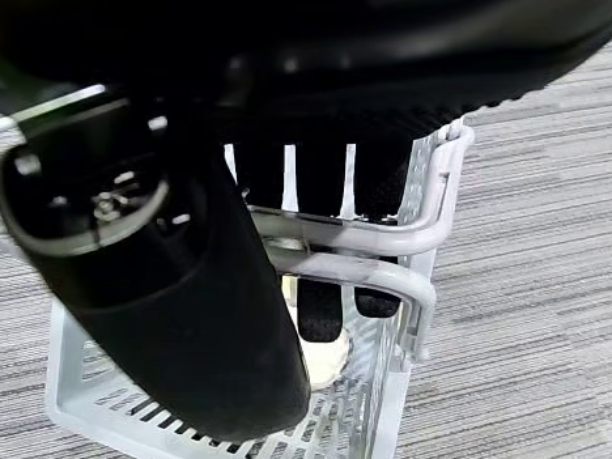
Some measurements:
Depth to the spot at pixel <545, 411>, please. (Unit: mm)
617 mm
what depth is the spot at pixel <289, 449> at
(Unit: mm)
264 mm
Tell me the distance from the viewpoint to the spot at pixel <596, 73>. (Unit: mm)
1014 mm
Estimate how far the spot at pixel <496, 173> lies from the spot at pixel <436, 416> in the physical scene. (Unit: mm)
511 mm
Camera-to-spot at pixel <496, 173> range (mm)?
846 mm
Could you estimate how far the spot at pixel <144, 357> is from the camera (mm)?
63 mm
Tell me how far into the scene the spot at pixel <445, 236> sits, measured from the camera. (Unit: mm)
118 mm
